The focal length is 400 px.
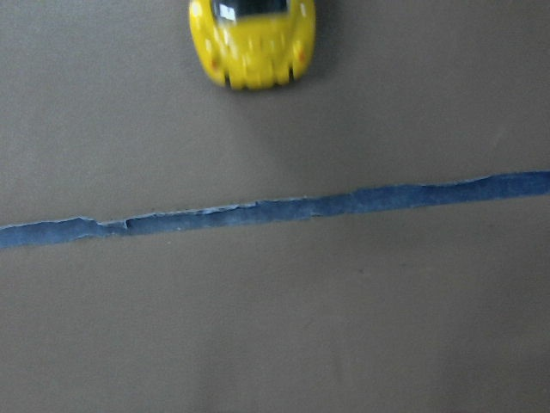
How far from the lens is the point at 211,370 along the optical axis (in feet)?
0.50

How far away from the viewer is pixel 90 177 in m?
0.16

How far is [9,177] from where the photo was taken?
159 millimetres

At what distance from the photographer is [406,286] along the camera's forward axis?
154 mm

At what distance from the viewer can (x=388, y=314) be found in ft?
0.50

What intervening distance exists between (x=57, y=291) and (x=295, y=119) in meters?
0.12

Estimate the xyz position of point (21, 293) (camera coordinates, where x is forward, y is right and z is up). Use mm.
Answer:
(156, -99, -33)

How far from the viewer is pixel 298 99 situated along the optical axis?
161 millimetres

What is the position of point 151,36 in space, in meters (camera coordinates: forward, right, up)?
(0.164, -0.051, 0.071)

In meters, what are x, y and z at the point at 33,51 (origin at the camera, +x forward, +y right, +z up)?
(0.164, -0.100, 0.065)

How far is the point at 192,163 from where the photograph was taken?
0.16 metres

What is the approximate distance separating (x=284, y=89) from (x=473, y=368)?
5.15 inches

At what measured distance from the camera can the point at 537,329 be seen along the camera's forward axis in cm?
15.2

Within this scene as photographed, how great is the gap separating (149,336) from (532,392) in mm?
147

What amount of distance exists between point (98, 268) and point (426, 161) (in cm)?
13.6

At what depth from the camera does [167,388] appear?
0.15 meters

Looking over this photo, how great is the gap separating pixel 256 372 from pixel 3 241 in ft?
0.37
